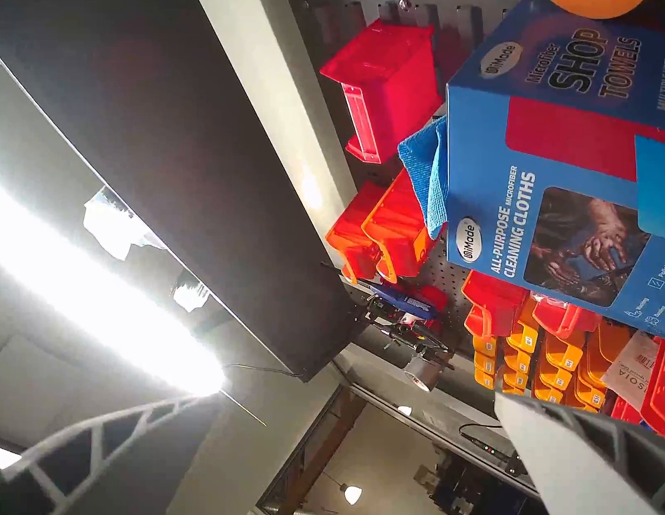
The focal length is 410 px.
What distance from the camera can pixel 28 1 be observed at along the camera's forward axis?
17.36 inches

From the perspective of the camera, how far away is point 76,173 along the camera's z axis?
1.500 m

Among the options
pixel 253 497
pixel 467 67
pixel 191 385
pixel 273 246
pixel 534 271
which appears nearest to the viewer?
pixel 467 67

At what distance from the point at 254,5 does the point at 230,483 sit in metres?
2.734

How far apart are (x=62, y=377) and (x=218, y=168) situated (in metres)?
1.728

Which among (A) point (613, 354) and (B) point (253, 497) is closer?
(A) point (613, 354)

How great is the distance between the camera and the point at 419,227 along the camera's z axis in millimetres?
558

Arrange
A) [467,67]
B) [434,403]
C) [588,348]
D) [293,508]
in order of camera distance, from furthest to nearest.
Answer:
[293,508] → [434,403] → [588,348] → [467,67]

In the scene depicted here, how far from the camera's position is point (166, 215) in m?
0.700

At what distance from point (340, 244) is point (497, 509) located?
4.493m

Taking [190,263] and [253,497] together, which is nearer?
[190,263]

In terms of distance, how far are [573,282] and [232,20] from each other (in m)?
0.816

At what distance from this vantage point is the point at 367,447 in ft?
18.221

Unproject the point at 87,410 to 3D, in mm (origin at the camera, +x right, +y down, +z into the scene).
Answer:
(-1296, 787, 1983)

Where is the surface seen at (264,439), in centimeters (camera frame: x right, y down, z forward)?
(-48.0, 124.4, 266.7)

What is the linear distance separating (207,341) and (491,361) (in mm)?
1060

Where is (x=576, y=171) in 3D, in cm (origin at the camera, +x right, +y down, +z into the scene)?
(15.2, -5.6, 23.8)

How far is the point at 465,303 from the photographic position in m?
0.865

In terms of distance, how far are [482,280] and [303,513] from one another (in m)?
6.044

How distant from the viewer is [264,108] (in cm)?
99.5

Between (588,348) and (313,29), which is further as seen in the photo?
(588,348)

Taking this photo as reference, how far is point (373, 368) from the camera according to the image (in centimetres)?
195.0

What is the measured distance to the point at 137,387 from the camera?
2.192 m
